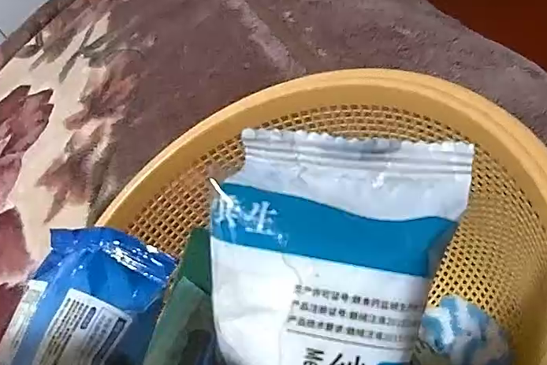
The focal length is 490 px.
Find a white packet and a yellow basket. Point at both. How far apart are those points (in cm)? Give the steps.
White packet: pixel (333, 232), depth ≈ 9.6 cm
Yellow basket: pixel (525, 254), depth ≈ 17.5 cm
Difference in the image plane ≈ 8.4 cm
Depth difference = 17.5 - 9.6 = 7.9 cm
Distance = √(difference in the image plane² + depth difference²) = √(8.4² + 7.9²) = 11.5 cm
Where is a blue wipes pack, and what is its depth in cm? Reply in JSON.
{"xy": [87, 311], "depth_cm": 15.4}
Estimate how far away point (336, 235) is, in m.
0.096
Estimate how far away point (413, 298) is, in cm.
9.3
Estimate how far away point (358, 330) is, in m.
0.097
